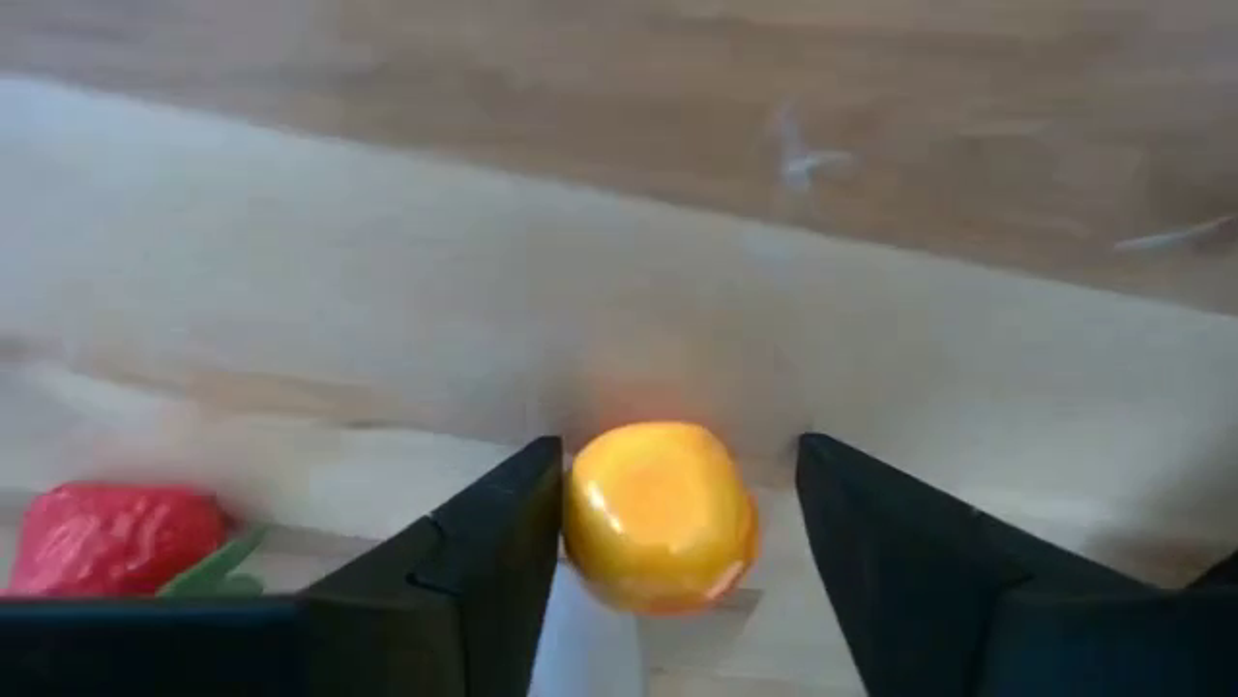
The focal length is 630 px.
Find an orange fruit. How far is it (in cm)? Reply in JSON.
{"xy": [660, 512], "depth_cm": 9.2}
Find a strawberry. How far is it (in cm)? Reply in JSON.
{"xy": [113, 535], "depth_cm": 10.8}
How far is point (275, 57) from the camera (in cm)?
7.6
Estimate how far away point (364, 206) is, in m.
0.09
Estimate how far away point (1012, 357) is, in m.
0.10
